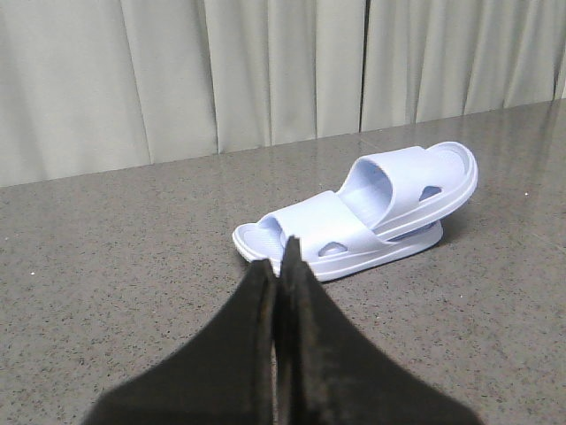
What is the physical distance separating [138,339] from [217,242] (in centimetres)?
15.6

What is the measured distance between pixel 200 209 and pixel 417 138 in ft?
1.442

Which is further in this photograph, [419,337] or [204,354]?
[419,337]

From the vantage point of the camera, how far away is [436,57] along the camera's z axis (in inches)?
33.92

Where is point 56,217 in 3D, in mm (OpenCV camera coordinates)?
(-300, 32, 576)

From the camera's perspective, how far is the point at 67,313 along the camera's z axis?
0.405 m

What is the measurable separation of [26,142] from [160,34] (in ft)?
0.857

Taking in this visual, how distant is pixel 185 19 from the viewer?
0.664 meters

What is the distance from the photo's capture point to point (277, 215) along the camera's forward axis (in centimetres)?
45.9

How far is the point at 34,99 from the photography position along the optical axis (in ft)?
2.121

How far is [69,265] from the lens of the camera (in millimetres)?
476

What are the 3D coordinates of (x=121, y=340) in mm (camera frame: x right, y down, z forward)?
(-138, 126, 372)

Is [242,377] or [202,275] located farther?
[202,275]

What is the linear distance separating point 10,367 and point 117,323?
0.085 meters

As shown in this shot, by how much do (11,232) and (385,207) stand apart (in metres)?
0.457

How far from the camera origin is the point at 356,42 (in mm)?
782

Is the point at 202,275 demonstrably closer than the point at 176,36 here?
Yes

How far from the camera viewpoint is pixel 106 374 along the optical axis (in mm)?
340

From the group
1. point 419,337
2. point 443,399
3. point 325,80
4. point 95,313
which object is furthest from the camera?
point 325,80

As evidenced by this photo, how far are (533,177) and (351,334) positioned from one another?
2.131ft

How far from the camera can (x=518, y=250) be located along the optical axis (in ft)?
1.535

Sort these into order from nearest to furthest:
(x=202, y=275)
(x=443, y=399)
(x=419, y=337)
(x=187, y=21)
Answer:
(x=443, y=399) < (x=419, y=337) < (x=202, y=275) < (x=187, y=21)

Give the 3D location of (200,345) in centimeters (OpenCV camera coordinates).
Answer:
(-1.4, 2.6, 7.5)
